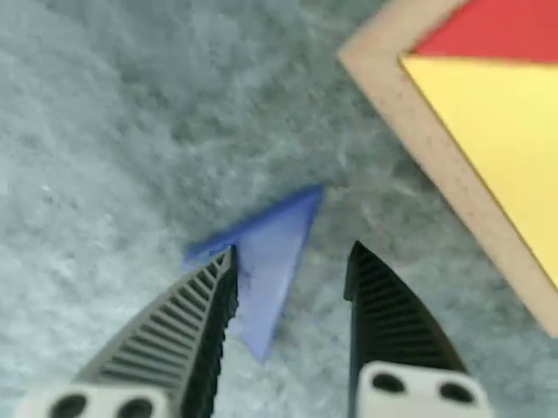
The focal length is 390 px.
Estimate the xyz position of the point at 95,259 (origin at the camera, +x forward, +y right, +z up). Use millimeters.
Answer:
(127, -58, -16)

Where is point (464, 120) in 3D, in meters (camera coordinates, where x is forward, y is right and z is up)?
(0.103, 0.048, 0.023)

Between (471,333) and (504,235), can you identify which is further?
(471,333)

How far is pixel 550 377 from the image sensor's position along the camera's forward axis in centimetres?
15.7

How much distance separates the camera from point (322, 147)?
11.2 cm

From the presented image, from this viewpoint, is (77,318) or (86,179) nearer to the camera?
(86,179)

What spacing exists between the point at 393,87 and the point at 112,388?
3.56 inches

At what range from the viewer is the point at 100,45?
9.9 cm

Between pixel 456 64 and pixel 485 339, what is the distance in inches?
4.06

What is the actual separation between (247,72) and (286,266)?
0.062m

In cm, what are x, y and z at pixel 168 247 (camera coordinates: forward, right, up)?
(12.5, -3.5, -1.2)

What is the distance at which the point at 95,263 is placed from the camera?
0.417 feet

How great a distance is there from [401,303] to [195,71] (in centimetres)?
7.9

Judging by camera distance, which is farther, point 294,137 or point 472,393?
point 294,137

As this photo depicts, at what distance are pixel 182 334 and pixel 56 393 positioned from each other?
26mm

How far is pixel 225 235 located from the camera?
0.123m

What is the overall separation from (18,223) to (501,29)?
5.62 inches

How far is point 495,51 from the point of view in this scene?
9.6 centimetres

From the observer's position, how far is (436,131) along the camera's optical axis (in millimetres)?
104

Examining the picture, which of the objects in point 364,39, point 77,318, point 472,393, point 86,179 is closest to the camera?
point 472,393

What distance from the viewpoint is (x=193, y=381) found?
7.9 cm

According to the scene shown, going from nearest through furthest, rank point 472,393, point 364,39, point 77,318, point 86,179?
point 472,393
point 364,39
point 86,179
point 77,318

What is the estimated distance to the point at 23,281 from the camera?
0.130 m
